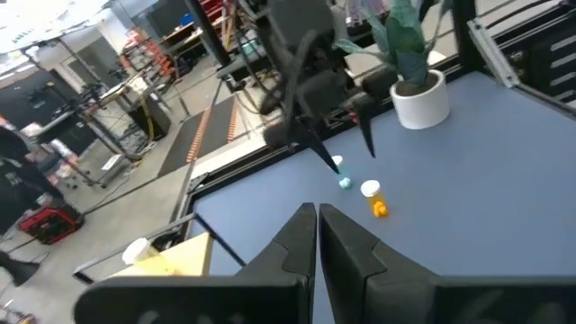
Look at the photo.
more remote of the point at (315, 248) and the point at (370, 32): The point at (370, 32)
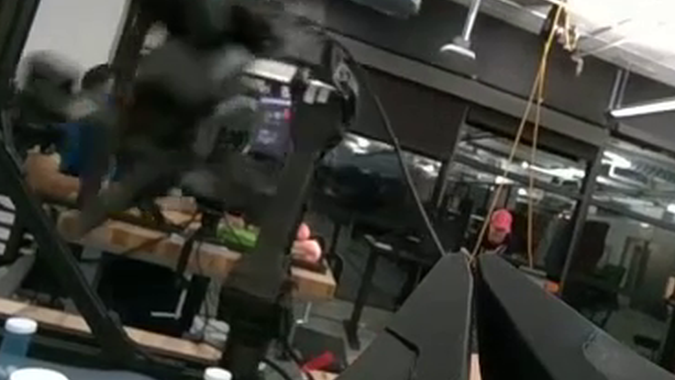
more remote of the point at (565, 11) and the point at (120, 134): The point at (565, 11)
